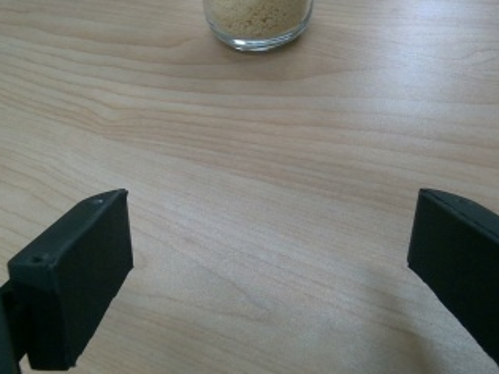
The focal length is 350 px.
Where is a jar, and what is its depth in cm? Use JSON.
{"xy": [257, 21], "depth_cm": 17.0}
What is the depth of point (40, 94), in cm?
19.0
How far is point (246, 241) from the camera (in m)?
0.13
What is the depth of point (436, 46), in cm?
17.8
